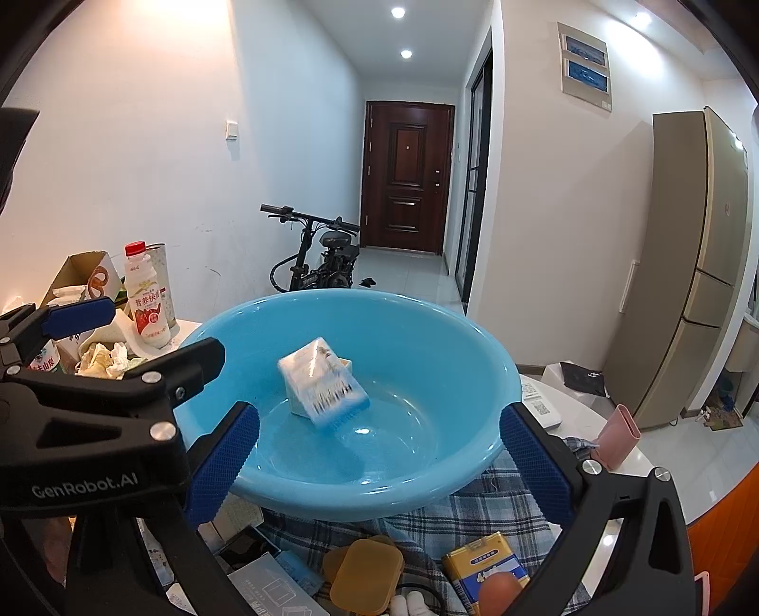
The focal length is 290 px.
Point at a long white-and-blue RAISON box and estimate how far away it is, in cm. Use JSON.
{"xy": [328, 384], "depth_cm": 26.5}
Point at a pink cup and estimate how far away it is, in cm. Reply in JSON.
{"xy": [617, 436], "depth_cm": 23.6}
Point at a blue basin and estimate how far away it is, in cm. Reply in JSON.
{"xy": [403, 493], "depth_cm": 12.1}
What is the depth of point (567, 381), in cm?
123.7
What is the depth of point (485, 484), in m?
0.24
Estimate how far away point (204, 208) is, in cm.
102.3
